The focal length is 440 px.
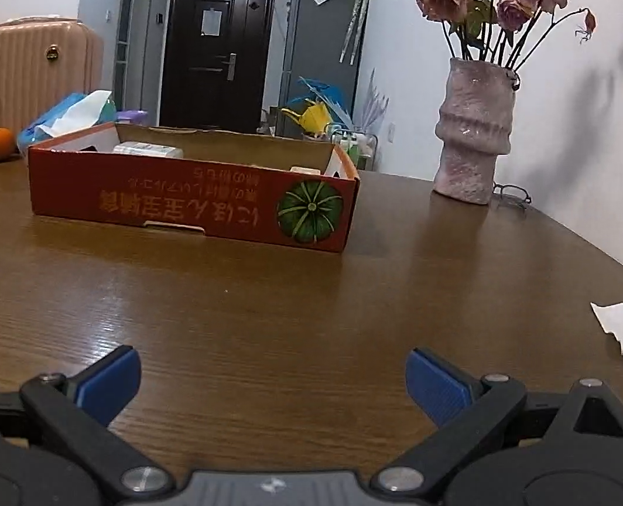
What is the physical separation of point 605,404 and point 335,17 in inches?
130.56

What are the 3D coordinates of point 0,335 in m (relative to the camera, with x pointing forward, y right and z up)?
(0.209, -0.184, -0.050)

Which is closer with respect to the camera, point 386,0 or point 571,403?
point 571,403

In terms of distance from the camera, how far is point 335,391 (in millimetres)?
226

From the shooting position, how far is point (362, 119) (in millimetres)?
2704

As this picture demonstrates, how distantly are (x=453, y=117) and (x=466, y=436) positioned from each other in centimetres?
69.6

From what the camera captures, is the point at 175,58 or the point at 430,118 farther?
the point at 175,58

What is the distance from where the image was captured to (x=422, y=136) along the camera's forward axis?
63.36 inches

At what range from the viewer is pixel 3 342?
20.3 centimetres

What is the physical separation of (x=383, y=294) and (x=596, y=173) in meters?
0.538

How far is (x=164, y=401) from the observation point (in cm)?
19.6

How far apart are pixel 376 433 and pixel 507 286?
0.261 meters

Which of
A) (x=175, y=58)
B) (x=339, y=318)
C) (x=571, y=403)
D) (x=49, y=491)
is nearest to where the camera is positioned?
(x=49, y=491)

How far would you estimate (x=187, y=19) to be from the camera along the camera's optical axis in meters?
4.312

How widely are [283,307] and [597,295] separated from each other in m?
0.359

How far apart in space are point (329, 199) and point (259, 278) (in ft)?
0.331

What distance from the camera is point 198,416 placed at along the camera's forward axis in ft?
0.630

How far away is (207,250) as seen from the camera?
37.0cm

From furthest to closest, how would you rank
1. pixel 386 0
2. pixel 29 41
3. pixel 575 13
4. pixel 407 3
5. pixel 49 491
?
pixel 386 0, pixel 407 3, pixel 575 13, pixel 29 41, pixel 49 491

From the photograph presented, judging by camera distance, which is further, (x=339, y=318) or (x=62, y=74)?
(x=62, y=74)

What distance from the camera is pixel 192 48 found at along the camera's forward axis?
14.598 ft

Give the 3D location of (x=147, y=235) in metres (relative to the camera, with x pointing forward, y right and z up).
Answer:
(0.382, -0.151, 0.016)

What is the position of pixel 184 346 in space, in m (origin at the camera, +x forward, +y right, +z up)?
(0.242, -0.073, -0.054)
